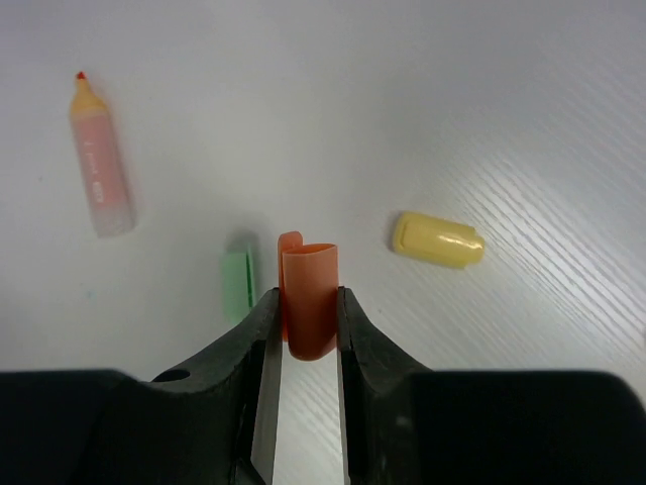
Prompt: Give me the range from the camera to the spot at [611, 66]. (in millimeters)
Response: Relative to the camera, the spot at [611, 66] sits at a depth of 206mm.

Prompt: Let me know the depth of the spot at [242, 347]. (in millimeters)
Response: In camera coordinates, the spot at [242, 347] has a depth of 91mm.

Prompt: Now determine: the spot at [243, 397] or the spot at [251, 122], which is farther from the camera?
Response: From the camera's viewpoint, the farther of the spot at [243, 397] and the spot at [251, 122] is the spot at [251, 122].

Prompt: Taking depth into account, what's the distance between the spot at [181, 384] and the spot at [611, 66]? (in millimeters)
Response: The distance of the spot at [181, 384] from the spot at [611, 66] is about 252mm.

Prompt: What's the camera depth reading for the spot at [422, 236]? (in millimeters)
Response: The camera sees the spot at [422, 236] at a depth of 207mm.

